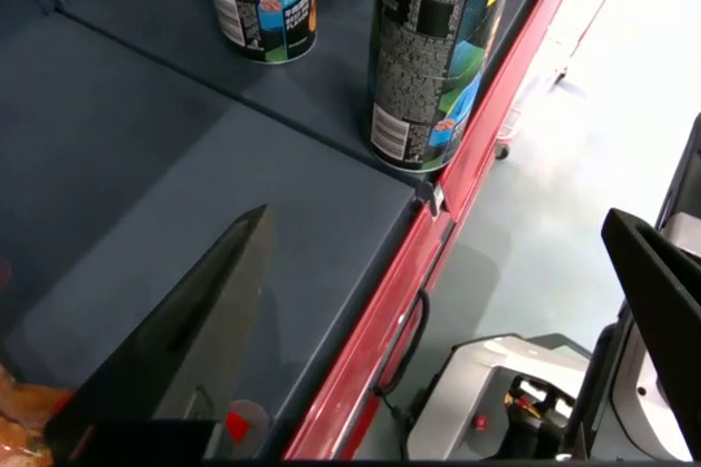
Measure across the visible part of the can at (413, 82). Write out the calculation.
True size: about 6.1 cm
Edges: (369, 80), (478, 87)
Size in the image = sqrt((478 - 369)^2 + (87 - 80)^2) = 109 px
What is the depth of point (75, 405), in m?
0.066
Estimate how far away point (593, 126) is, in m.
1.691
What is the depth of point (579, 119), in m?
1.703
